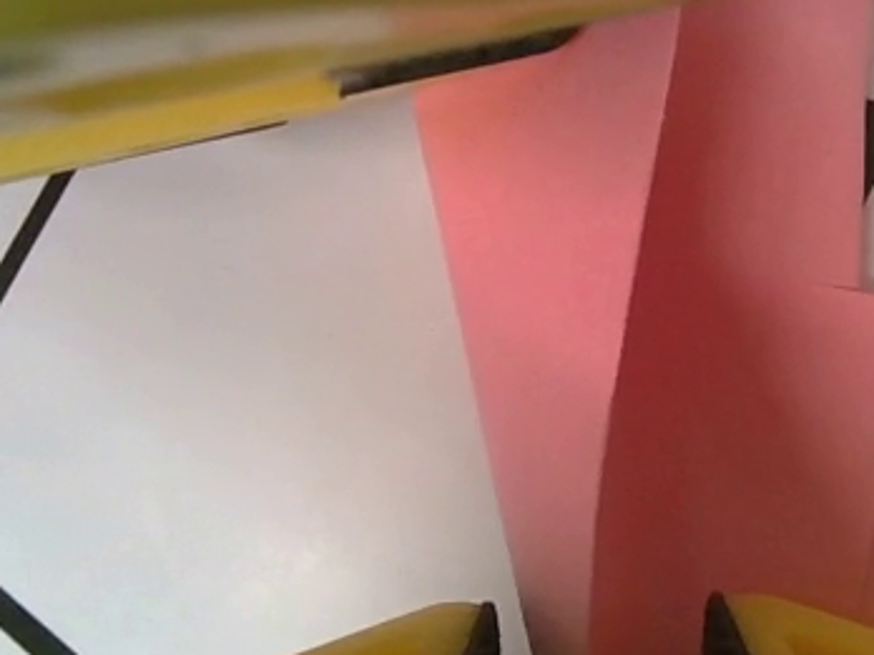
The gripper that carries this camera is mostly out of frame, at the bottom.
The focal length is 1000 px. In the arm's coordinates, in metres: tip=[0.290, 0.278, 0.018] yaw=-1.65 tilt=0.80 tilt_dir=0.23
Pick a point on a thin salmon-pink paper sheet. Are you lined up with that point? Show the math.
Thin salmon-pink paper sheet: pixel (714, 415)
Where the gripper would land, going straight down: (615, 649)
Offset right in the image ≈ 0.011 m
Offset up in the image ≈ 0.022 m
Image right, in the arm's axes = (cos(yaw), sin(yaw)) = (cos(-1.65), sin(-1.65)) = (-0.079, -0.997)
Image up, in the arm's axes = (-sin(yaw), cos(yaw)) = (0.997, -0.079)
Move = offset right × image right + offset up × image up = 0.011 × (-0.079, -0.997) + 0.022 × (0.997, -0.079) = (0.021, -0.013) m
Target = tip + move = (0.290, 0.278) + (0.021, -0.013) = (0.311, 0.265) m
Distance to move = √(0.021² + (-0.013)²) = 0.025 m
Lined up (within 0.02 m)? 0.025 ≥ 0.02, so no
